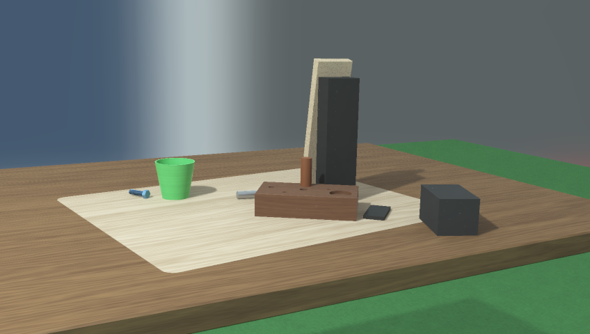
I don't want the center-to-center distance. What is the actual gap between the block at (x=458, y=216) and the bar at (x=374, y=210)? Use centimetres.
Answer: 4.5
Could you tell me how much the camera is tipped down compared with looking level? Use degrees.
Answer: 11
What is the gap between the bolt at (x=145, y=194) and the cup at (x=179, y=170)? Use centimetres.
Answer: 1.6
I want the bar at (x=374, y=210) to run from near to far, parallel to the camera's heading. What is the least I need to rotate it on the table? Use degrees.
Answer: 16
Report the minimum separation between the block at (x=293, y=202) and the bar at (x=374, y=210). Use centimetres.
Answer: 0.9
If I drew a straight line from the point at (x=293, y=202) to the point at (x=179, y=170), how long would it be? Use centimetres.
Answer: 19.2
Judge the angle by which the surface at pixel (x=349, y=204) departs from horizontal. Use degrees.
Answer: 90
